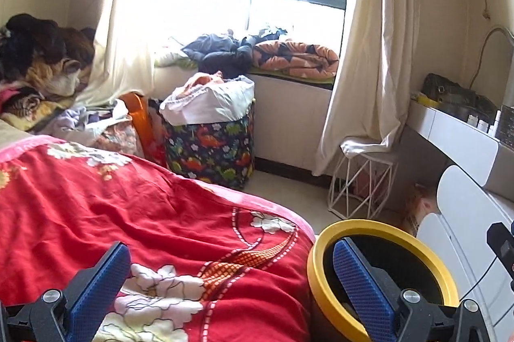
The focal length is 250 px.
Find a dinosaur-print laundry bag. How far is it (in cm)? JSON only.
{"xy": [216, 154], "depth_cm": 128.3}
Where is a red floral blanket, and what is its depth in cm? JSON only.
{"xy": [198, 336], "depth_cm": 21.5}
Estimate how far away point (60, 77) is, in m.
1.289
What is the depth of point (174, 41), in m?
1.802
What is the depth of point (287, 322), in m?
0.258
